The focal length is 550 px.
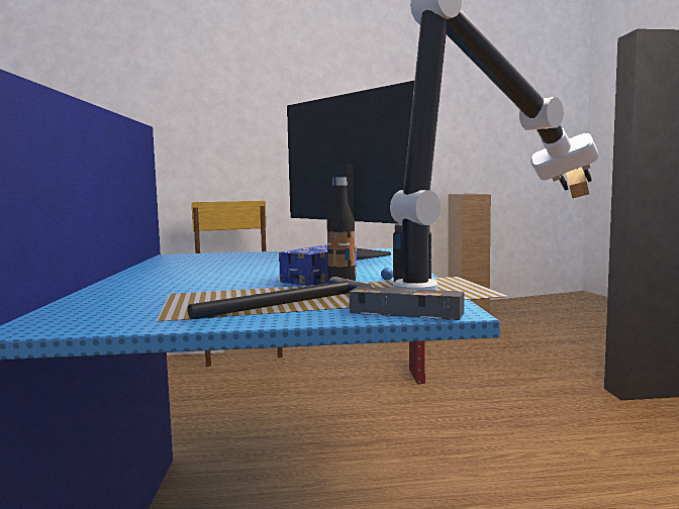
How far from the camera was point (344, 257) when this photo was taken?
118.9 centimetres

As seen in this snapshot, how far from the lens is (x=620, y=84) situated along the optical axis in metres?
2.243

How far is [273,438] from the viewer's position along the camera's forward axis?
2079 millimetres

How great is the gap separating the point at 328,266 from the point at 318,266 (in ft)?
0.077

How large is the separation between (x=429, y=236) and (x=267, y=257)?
0.714 m

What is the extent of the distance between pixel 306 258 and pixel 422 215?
0.329 m

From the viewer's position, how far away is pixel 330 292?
1.063 metres

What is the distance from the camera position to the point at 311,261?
119.9cm

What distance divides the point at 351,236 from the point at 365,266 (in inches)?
11.90

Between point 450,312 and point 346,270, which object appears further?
point 346,270

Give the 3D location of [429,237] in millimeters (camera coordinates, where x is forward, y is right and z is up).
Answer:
(1140, 187, 34)

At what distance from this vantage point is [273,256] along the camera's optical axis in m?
1.746

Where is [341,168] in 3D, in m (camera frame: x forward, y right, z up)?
(1.679, 0.005, 0.261)

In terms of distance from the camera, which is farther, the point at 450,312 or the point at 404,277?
the point at 404,277

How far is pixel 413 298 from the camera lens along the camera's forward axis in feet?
2.920

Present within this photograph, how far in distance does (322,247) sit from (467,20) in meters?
0.587

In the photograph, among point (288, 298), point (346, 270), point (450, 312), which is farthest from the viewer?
point (346, 270)

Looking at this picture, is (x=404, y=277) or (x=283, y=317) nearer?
(x=283, y=317)

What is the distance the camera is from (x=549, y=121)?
44.29 inches

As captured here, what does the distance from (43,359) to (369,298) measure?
619mm

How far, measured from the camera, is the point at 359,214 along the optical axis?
1.675 meters

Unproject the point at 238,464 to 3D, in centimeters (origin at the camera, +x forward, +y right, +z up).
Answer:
(189.9, -33.9, -71.0)

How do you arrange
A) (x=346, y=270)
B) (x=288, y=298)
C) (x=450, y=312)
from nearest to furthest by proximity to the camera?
(x=450, y=312) < (x=288, y=298) < (x=346, y=270)
